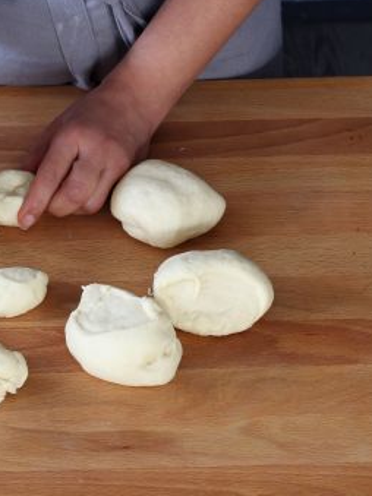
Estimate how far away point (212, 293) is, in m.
0.926
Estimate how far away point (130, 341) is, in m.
0.890
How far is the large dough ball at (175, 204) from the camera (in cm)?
99.0
